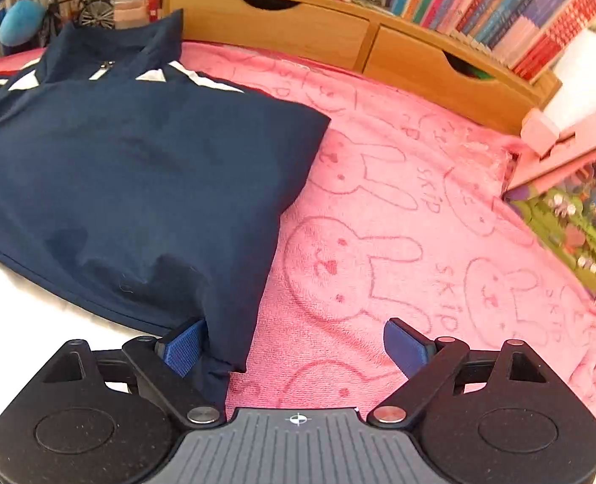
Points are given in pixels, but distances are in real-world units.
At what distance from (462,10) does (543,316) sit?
347mm

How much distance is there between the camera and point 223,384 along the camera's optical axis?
5.54 inches

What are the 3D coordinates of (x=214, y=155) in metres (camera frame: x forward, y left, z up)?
(0.200, 0.056, 0.058)

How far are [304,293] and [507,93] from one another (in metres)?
0.355

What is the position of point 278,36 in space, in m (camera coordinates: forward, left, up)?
(0.311, 0.023, 0.240)

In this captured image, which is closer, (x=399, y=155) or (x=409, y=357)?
(x=409, y=357)

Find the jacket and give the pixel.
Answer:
(122, 159)

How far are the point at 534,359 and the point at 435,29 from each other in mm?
375

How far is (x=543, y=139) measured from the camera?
240mm

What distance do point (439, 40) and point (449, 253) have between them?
0.250m

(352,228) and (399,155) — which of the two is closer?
(352,228)

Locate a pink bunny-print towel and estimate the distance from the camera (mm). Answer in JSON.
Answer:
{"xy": [376, 231], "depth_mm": 226}

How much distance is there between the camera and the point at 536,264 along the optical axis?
0.243 metres

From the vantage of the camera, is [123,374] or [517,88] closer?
[123,374]

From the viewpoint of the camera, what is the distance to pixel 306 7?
277mm

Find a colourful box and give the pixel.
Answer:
[575, 205]

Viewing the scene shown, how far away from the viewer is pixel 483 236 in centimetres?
24.6

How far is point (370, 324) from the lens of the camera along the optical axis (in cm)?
18.8

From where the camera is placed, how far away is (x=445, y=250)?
230 millimetres

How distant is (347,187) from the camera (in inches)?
9.56
